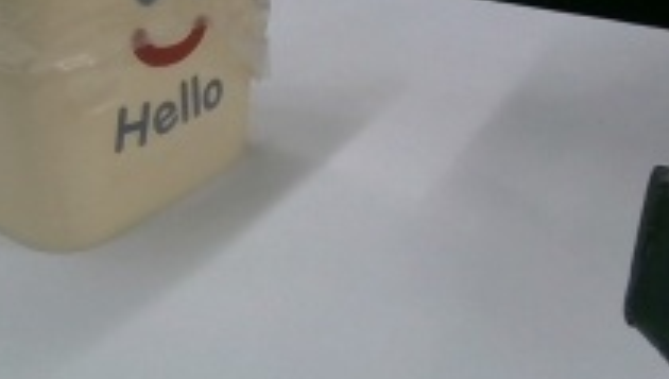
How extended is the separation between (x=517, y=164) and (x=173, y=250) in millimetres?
192

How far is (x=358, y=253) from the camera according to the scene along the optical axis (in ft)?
0.996

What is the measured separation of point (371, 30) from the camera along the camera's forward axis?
21.99 inches

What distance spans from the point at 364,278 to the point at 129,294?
95 mm

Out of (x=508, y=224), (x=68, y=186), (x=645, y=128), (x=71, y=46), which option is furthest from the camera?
(x=645, y=128)

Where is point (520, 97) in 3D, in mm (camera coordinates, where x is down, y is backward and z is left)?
(-59, -459, -116)

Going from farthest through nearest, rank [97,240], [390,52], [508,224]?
1. [390,52]
2. [508,224]
3. [97,240]

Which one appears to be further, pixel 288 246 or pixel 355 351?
pixel 288 246

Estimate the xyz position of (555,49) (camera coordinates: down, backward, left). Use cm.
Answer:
(-10.6, -54.1, -16.3)

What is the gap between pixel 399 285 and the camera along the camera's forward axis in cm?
28.8

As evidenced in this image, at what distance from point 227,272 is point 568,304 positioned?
13.4 cm

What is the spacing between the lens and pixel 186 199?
327 mm

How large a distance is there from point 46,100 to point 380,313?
0.150m

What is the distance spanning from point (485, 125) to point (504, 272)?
142 millimetres

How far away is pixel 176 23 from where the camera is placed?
0.911ft

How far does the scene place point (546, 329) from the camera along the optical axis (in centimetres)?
27.3

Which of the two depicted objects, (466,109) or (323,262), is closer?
(323,262)

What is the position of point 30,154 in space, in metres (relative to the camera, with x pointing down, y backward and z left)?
(-0.014, -0.259, 0.120)

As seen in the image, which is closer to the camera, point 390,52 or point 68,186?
point 68,186

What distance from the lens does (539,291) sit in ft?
0.959

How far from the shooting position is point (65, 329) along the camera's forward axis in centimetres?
24.6

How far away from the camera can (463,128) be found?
0.415m

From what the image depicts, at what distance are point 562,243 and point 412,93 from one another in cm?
16.5
